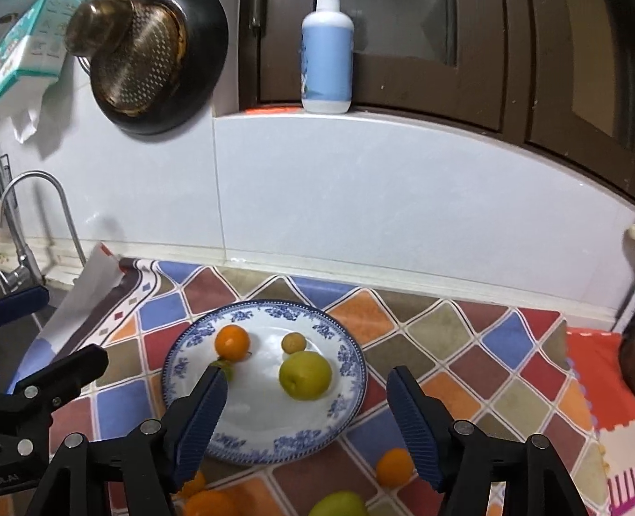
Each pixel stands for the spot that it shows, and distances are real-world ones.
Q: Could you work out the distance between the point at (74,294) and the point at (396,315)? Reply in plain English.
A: About 46.9cm, straight-line.
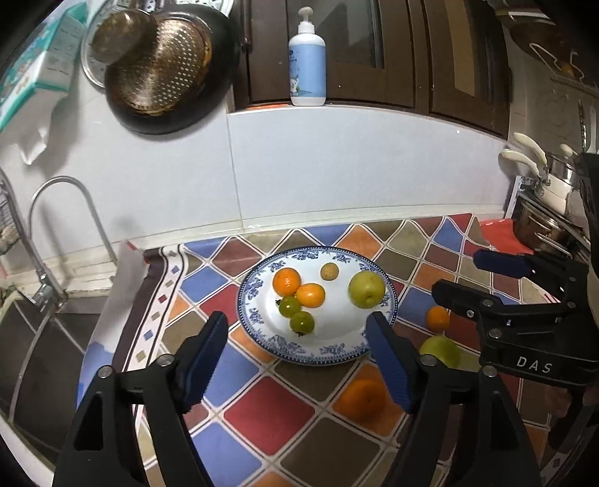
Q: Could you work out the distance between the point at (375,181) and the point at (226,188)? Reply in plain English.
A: About 26.5cm, straight-line.
